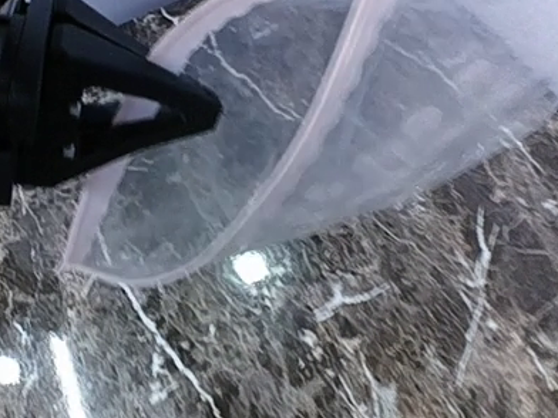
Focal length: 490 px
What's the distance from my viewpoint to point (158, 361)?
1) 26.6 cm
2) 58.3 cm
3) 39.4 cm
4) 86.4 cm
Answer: 3
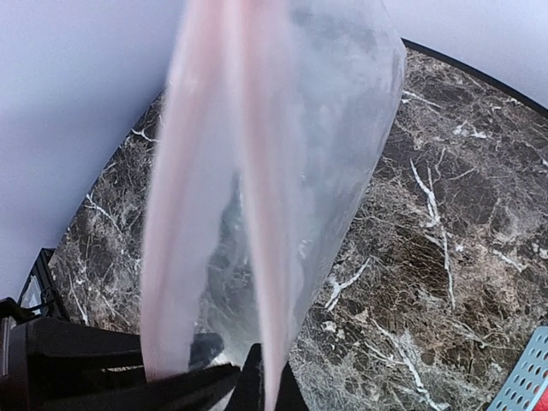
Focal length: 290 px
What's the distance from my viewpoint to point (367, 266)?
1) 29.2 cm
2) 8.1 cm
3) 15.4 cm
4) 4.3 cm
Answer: 1
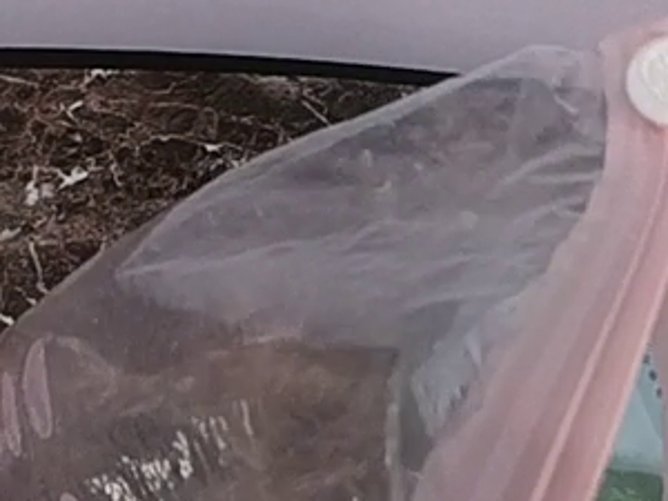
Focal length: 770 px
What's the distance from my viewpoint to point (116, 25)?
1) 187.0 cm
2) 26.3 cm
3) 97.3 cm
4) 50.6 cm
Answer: 4
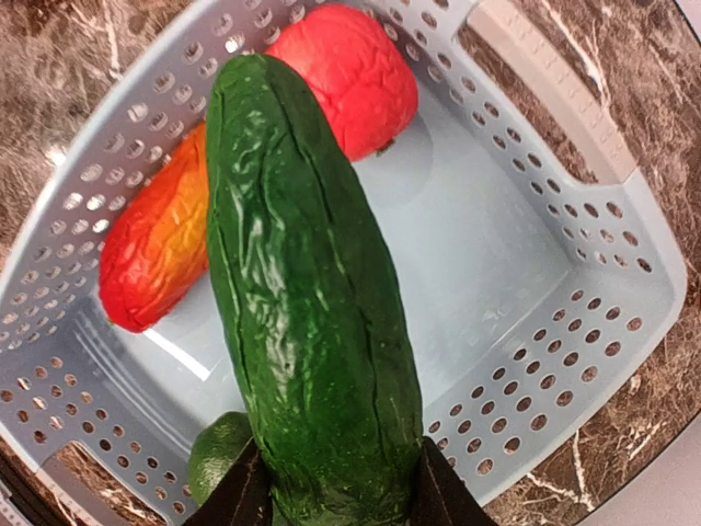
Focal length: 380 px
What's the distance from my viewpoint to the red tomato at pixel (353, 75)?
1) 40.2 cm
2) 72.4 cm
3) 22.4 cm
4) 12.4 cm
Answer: 4
